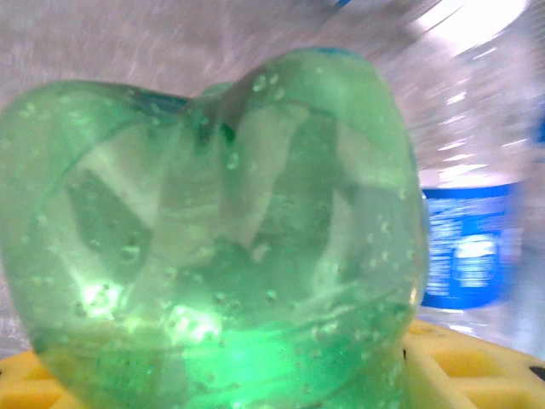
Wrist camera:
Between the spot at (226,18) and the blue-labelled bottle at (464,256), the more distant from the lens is the spot at (226,18).
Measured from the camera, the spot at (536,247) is 187 mm away.
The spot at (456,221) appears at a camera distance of 107 mm.
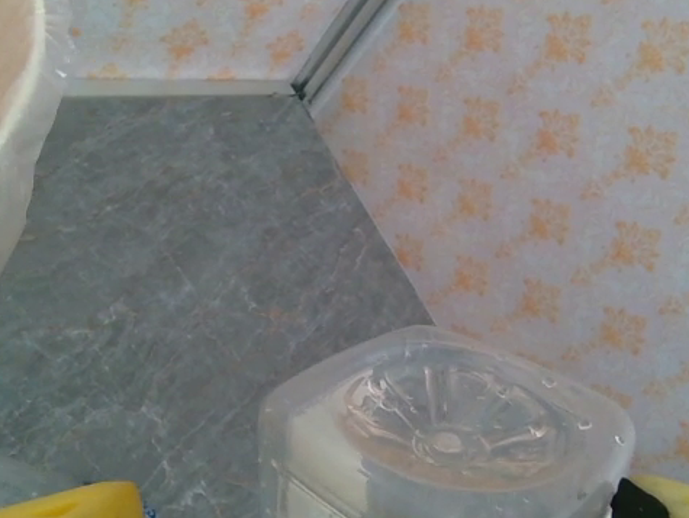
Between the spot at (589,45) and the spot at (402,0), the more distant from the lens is the spot at (402,0).
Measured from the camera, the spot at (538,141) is 616 mm away.
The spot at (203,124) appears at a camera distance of 630 mm.
